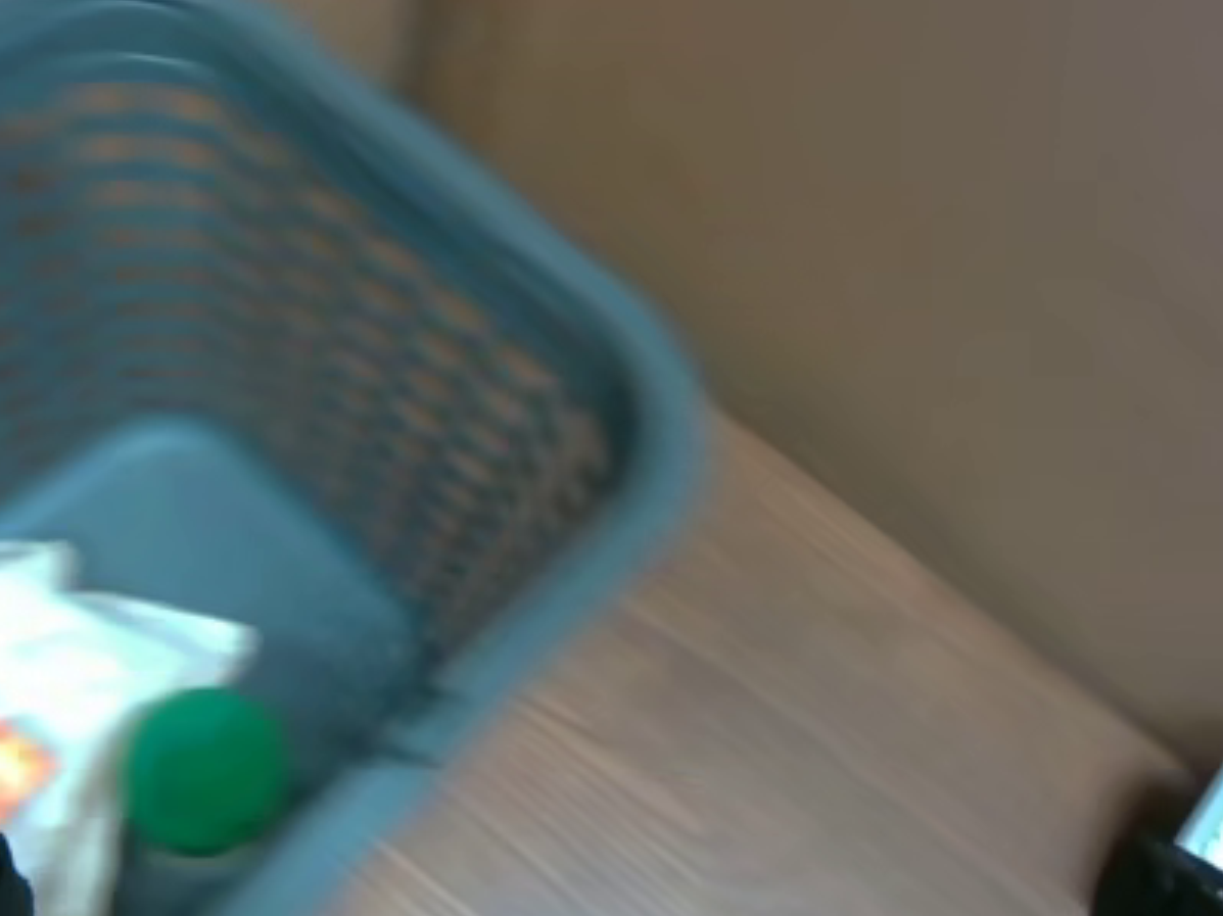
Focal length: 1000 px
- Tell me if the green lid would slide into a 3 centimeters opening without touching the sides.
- no
